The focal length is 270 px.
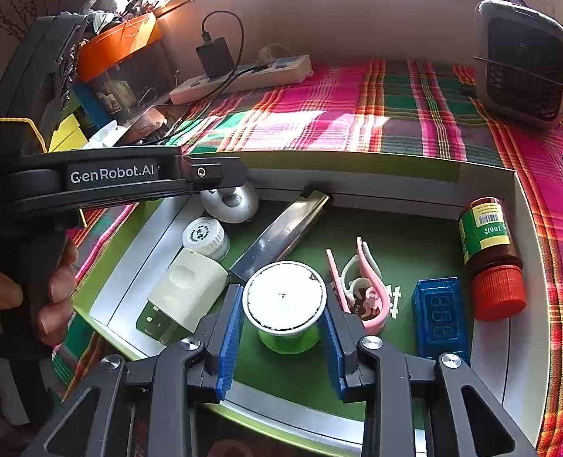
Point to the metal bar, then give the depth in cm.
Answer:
(279,235), 15.6 cm

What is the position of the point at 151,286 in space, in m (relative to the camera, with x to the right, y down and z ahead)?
(-0.090, 0.040, 0.167)

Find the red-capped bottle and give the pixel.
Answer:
(490, 253)

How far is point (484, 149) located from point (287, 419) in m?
0.247

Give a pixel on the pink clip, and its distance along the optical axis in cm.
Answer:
(366,288), 11.7 cm

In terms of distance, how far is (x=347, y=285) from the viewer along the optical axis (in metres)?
0.122

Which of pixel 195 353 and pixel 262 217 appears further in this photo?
pixel 262 217

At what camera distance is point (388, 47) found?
13.84 inches

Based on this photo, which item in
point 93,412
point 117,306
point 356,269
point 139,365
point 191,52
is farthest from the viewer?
point 191,52

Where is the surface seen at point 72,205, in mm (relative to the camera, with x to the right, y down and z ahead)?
(-69, -7, 69)

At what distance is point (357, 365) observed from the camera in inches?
2.81

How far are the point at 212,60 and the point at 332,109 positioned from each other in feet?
0.831

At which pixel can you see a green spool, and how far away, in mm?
(286, 304), 103 mm

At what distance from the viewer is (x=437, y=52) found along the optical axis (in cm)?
31.7

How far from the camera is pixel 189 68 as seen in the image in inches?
21.21

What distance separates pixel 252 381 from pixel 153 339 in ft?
0.226

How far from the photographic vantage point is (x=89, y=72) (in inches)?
15.27

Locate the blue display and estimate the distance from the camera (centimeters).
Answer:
(440, 317), 9.9 centimeters

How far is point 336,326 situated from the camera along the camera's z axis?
8.7cm

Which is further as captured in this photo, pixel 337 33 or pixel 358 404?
pixel 337 33

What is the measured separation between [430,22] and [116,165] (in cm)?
47.4

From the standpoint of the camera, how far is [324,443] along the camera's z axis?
8.5 centimetres

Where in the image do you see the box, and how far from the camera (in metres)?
(366, 159), 0.150 metres
